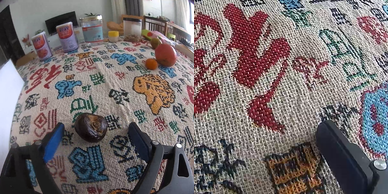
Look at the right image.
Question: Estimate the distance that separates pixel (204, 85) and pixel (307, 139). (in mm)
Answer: about 73 millimeters

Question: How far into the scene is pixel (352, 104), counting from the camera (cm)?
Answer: about 13.9 centimeters

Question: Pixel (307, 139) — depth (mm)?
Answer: about 119 millimeters

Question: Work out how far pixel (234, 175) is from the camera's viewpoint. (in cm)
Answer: about 9.9 centimeters

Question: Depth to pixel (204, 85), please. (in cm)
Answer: about 11.8 centimeters

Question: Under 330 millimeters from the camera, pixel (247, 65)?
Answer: yes

